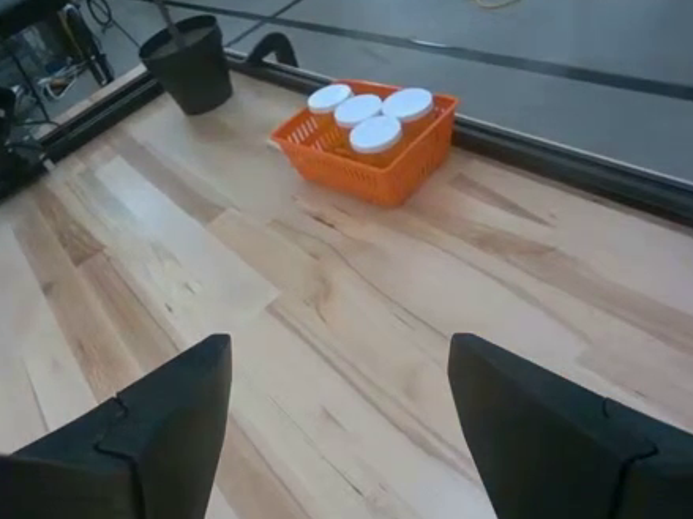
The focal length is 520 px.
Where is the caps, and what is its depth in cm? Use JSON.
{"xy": [374, 133], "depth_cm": 43.9}
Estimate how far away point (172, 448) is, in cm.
7.0
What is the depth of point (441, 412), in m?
0.325
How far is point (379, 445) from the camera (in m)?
0.324
